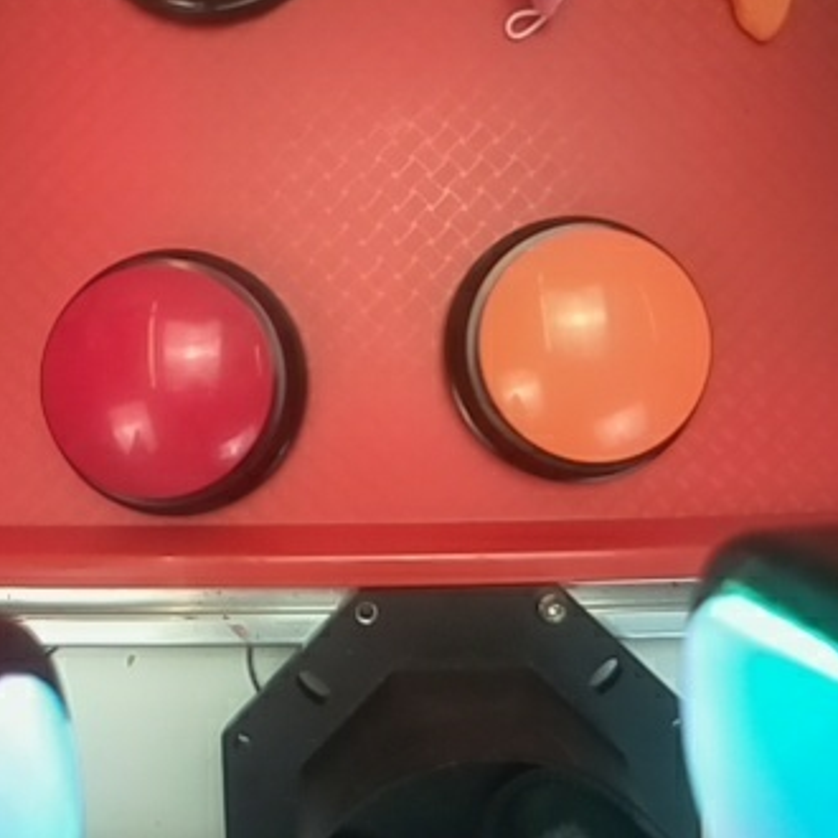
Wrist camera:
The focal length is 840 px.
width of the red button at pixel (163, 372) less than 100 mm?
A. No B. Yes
B. Yes
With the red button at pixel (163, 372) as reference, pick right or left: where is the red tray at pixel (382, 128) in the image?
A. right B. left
A. right
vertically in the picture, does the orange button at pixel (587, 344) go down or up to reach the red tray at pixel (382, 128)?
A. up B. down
A. up
